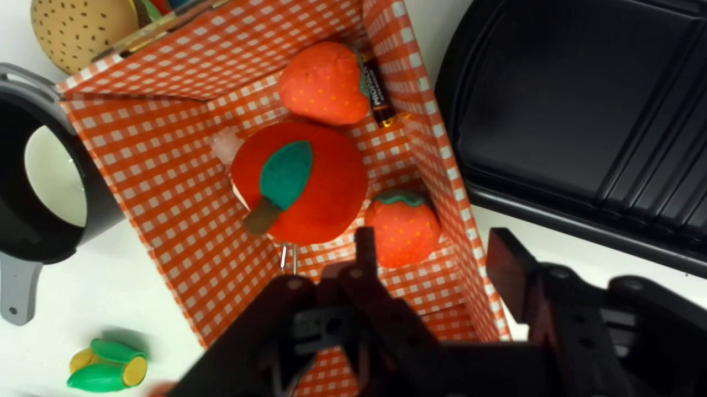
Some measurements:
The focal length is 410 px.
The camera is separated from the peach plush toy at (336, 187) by 9.2 in.
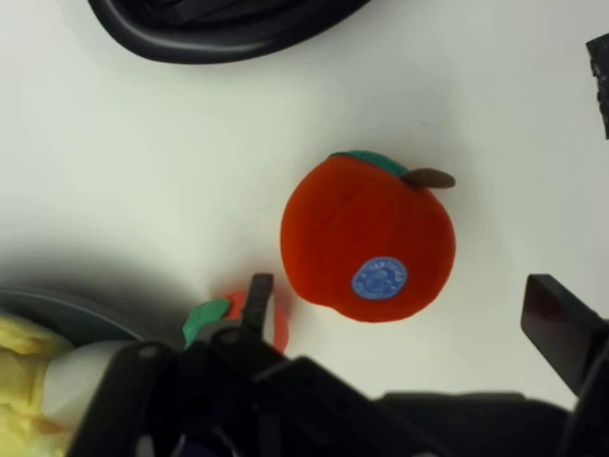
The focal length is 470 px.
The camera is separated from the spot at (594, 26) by 8.7 in.
